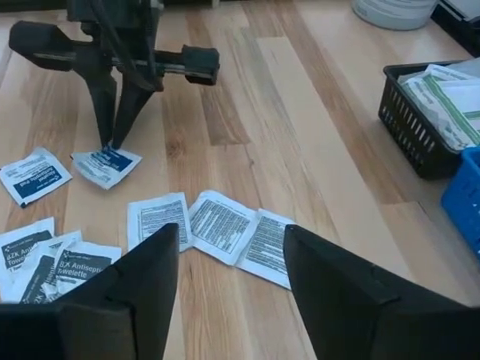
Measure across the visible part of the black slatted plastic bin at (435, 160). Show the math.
True span ≈ 11.2 cm
Edge pixels: (395, 65), (435, 179)
Span in the image = √((435 − 395)² + (179 − 65)²) = 121 px
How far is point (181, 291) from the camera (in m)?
0.23
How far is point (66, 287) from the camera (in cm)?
21.7
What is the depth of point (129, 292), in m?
0.06
